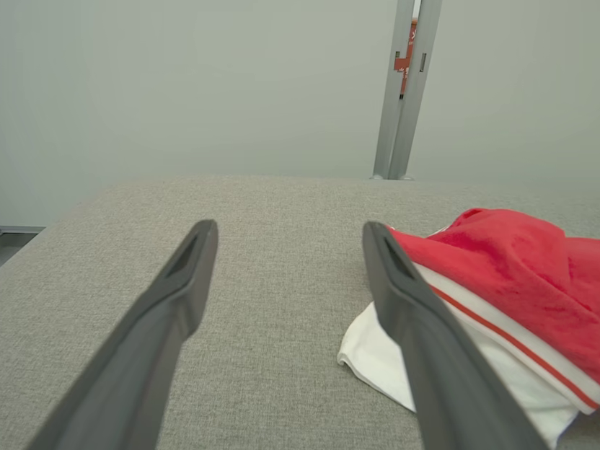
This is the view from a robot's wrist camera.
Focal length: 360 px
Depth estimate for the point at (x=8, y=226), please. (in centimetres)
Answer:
87.2 cm
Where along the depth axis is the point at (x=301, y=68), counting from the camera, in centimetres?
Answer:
69.2 cm
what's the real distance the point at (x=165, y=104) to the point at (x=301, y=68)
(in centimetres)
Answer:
29.5 cm
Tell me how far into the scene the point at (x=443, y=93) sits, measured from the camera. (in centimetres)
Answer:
72.4 cm
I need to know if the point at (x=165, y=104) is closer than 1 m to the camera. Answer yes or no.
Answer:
yes
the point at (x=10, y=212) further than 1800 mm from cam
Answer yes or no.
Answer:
no
